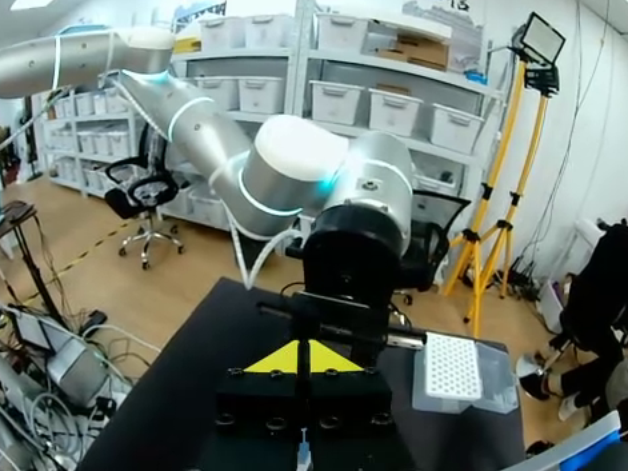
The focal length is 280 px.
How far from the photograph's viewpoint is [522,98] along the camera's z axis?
140.4 centimetres

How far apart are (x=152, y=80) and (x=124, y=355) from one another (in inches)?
51.84

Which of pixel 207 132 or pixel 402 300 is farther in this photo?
pixel 402 300

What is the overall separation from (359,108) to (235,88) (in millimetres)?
781

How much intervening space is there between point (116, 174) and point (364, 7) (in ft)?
7.862

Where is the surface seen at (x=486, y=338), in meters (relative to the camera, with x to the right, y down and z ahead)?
(1.114, 0.652, 1.481)

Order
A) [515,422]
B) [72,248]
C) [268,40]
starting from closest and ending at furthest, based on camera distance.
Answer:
[515,422], [268,40], [72,248]

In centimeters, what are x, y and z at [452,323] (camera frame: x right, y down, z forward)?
(90.3, 56.4, 160.6)

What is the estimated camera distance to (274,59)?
174.2 centimetres

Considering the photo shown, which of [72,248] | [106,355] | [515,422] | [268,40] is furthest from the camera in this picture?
[72,248]

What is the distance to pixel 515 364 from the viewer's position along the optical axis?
1272 mm

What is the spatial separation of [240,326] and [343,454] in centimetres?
48.7

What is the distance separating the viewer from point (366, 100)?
58.24 inches

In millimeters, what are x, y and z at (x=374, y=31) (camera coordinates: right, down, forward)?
(400, -1330, 1454)

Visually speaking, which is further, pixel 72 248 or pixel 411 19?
pixel 72 248

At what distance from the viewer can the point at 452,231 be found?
1659 millimetres

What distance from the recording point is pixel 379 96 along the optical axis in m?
1.333

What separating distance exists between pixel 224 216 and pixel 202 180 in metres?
0.477

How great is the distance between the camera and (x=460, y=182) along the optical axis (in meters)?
1.756

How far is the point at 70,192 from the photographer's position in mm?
2572

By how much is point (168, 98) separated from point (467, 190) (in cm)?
183.2

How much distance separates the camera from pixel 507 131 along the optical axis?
1116 millimetres

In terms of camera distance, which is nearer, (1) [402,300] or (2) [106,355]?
(2) [106,355]
